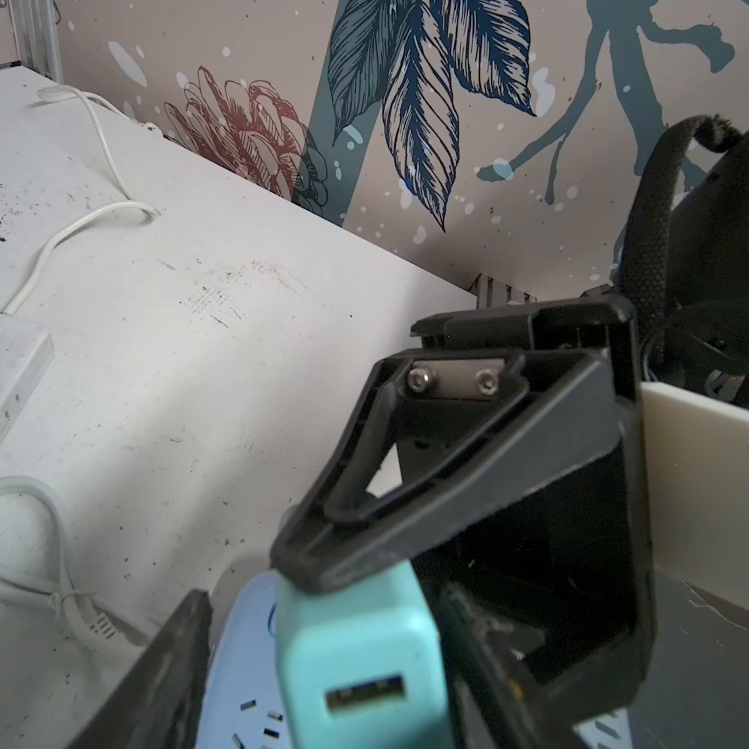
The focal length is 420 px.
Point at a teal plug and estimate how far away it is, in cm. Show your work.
Pixel: (359, 666)
Opposite edges: (277, 671), (440, 653)
Size in pixels = √((440 - 277)² + (671 - 653)²) = 164 px
Physical size ≈ 2.5 cm
Depth = focal length × physical size / size in pixels = 420 × 2.5 / 164 = 6.4 cm
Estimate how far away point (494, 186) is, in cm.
54.0
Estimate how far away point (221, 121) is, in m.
0.605
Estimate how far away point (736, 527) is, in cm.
9.7
